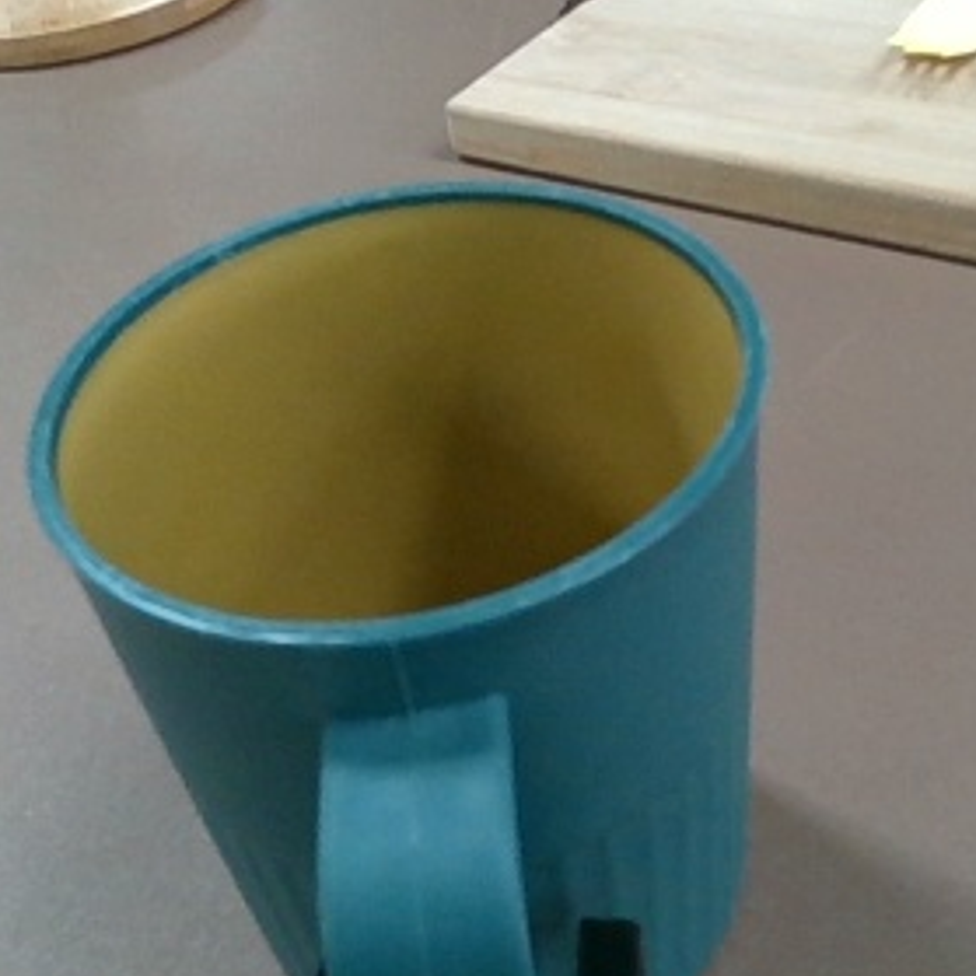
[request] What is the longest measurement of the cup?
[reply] Estimated 11.5 centimetres.
